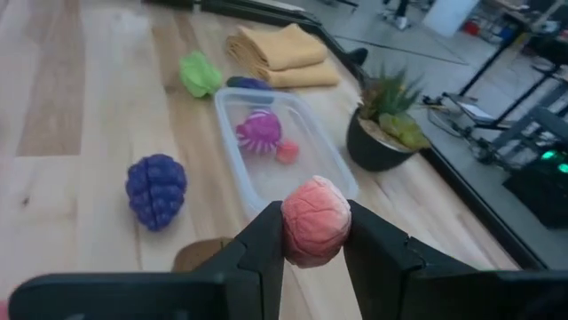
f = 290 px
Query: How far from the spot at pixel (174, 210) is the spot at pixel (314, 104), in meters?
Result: 0.325
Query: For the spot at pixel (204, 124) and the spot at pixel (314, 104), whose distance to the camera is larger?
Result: spot at pixel (314, 104)
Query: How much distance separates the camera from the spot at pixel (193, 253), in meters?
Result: 0.206
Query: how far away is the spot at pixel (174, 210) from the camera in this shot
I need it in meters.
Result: 0.237
